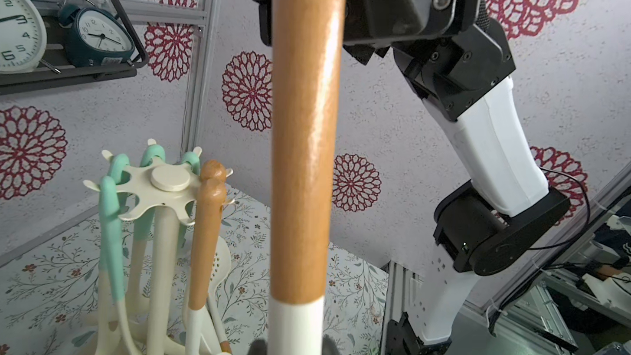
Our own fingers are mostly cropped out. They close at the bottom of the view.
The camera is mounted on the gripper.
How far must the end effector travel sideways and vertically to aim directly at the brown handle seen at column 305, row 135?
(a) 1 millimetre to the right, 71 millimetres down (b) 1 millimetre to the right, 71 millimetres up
(b) 1 millimetre to the right, 71 millimetres up
